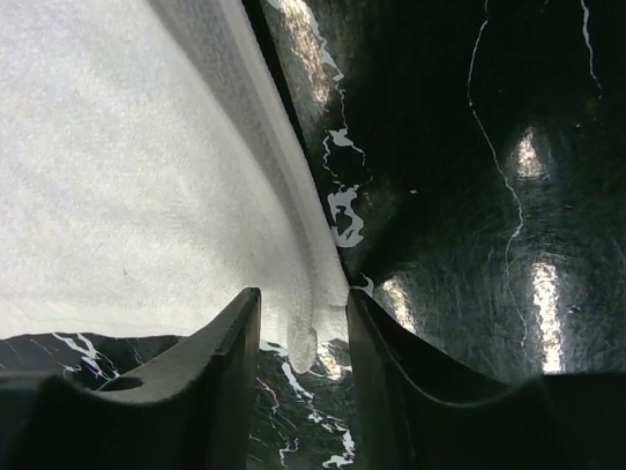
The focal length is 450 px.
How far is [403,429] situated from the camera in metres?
0.069

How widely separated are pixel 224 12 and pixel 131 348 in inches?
7.12

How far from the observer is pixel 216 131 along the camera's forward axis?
123 mm

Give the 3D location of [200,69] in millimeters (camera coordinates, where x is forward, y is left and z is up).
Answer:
(114, 29, 42)

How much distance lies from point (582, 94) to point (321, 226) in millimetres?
74

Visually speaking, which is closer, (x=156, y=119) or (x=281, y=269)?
(x=156, y=119)

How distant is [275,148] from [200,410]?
2.92 inches

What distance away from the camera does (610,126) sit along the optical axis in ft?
0.319

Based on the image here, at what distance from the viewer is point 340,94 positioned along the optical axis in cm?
11.1

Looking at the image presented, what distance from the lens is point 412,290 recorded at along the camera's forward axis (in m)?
0.145

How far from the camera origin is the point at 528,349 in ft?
0.478

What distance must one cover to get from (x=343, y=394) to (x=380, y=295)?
0.067 m

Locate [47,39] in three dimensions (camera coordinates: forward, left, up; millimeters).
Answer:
(120, 71, 52)

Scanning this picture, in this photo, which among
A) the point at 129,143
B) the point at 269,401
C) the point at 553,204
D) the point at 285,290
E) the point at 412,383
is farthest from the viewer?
the point at 269,401

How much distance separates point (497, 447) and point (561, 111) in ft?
0.266

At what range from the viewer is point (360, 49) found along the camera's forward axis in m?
0.103

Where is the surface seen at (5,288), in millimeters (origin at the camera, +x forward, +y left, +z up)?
(210, 146, -25)

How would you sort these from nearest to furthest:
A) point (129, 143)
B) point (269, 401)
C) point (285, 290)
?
point (129, 143), point (285, 290), point (269, 401)

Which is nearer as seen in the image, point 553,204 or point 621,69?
point 621,69

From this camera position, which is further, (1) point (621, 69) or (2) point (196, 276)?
(2) point (196, 276)

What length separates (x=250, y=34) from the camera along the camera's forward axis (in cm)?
10.7

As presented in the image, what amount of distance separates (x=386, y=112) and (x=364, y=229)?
37mm

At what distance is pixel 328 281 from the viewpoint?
0.496ft
